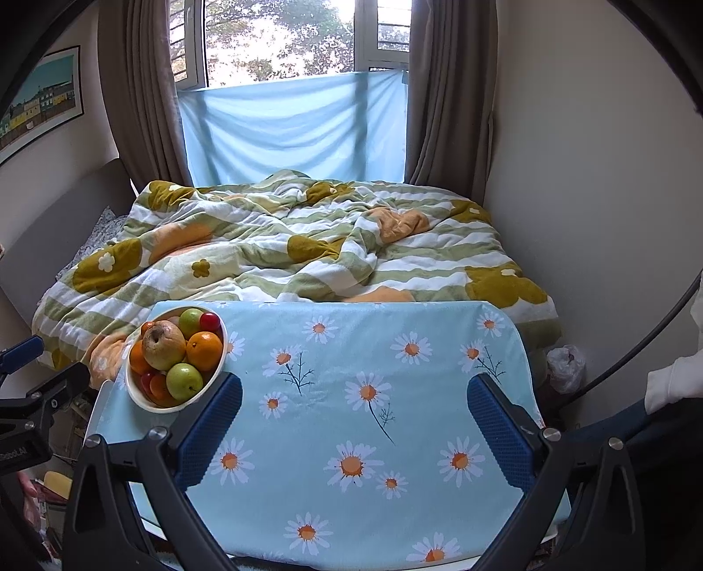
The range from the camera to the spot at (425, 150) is 1.203 m.
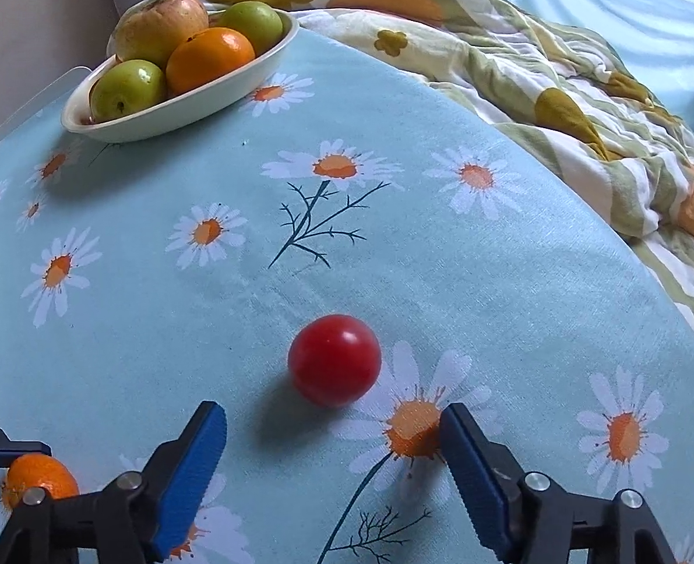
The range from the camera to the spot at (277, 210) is 0.168 m.
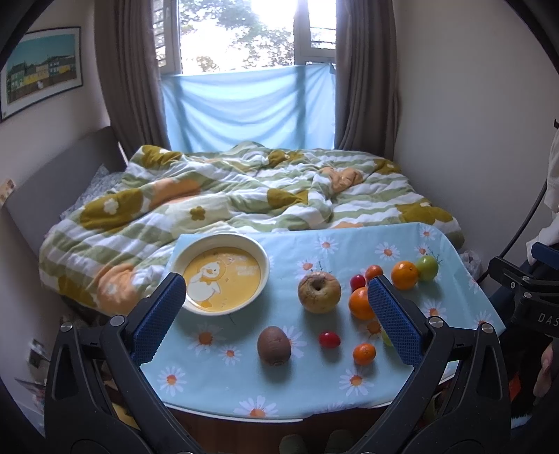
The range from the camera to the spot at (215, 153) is 1.370 m.
